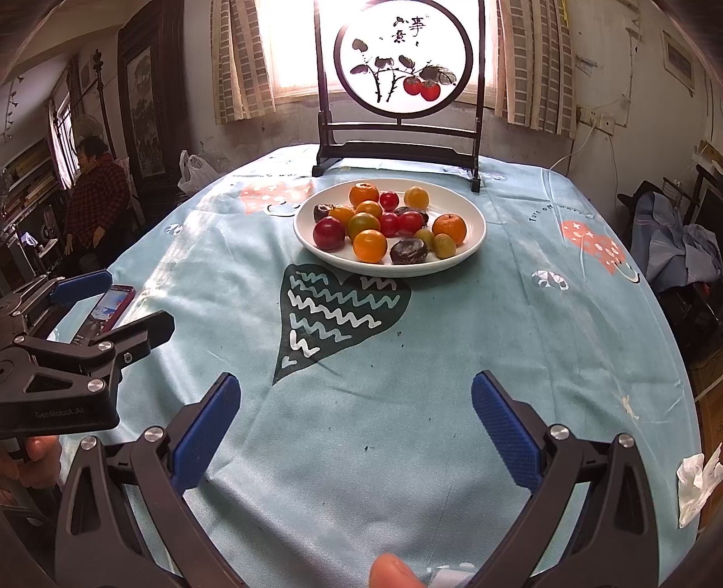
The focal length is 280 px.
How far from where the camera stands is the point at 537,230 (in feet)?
1.18

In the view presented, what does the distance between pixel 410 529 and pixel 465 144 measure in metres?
1.25

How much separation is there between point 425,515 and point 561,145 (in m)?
1.33

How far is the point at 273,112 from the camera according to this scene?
1.07m

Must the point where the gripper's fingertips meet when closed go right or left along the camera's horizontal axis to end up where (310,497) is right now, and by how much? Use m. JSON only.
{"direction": "left", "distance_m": 0.033}

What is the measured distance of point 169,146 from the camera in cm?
115.4

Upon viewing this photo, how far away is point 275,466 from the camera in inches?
6.54

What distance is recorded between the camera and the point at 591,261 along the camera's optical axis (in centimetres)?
30.1

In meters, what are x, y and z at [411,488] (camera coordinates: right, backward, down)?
(0.036, -0.150, 0.129)

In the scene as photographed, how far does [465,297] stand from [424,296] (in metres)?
0.04

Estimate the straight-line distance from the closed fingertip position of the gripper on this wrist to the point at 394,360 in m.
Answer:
0.11

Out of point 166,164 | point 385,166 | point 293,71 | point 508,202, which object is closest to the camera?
point 508,202

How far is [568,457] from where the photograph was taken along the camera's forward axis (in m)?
0.05

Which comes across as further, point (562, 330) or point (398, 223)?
point (398, 223)

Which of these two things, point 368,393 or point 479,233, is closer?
point 368,393

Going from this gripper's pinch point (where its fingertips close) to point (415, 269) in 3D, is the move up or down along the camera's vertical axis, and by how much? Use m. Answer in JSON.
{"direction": "up", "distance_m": 0.062}

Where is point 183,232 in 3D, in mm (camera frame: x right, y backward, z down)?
(-312, -418, -111)

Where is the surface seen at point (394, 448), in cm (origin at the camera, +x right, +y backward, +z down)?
(2.6, -17.5, 10.9)

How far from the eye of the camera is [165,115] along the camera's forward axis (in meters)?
1.03

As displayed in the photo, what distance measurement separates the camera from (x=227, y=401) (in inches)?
3.49

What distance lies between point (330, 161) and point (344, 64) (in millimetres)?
251

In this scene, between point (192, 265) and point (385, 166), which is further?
point (385, 166)

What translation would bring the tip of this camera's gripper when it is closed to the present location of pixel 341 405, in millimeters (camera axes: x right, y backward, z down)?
(-14, -74, 49)

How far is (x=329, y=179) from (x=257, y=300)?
1.103ft

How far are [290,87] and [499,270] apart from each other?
1.30m

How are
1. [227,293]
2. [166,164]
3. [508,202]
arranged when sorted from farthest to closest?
[166,164] > [508,202] > [227,293]

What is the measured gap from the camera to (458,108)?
0.92m
